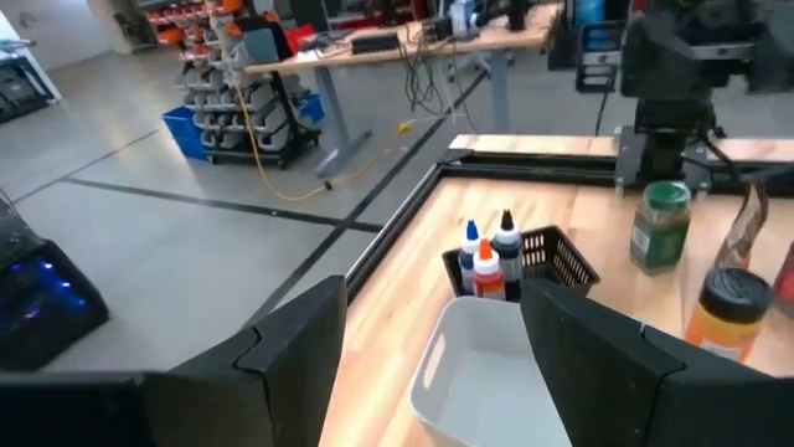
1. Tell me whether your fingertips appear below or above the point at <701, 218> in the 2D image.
Below.
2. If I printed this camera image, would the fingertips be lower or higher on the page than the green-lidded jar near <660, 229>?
Lower.
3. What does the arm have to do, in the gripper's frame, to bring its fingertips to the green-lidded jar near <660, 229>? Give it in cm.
Right: 28.4 centimeters, down: 10.1 centimeters and forward: 32.8 centimeters.
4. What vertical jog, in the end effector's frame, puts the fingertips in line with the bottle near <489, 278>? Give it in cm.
Down: 14.5 centimeters.
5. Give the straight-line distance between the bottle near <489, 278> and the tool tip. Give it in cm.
Approximately 33.7 centimeters.
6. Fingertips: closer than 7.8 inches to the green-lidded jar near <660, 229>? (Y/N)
N
